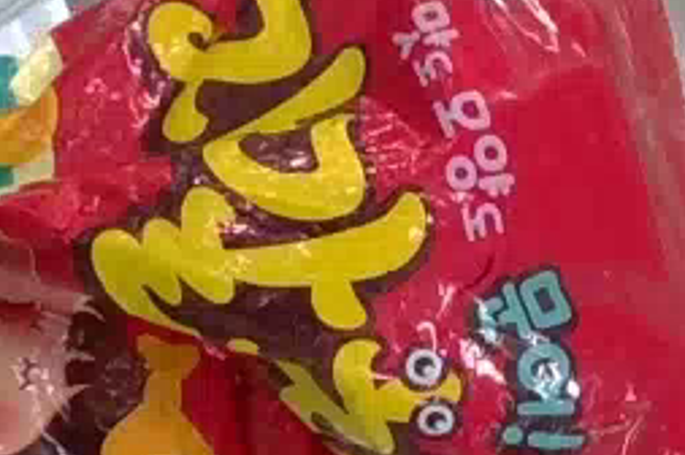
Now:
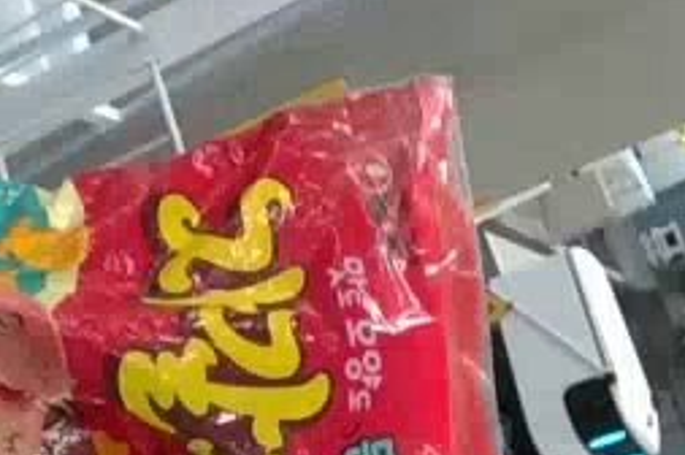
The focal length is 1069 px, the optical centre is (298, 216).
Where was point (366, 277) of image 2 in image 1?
moved
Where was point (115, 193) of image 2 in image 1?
moved
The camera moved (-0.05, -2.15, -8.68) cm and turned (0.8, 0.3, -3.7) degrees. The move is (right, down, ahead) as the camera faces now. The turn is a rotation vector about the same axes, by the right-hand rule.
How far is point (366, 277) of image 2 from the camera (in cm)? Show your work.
Match in image 1: it moved, so can't triangulate
Depth: about 29.3 cm
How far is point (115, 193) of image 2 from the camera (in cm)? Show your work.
Match in image 1: it moved, so can't triangulate
Depth: about 31.7 cm
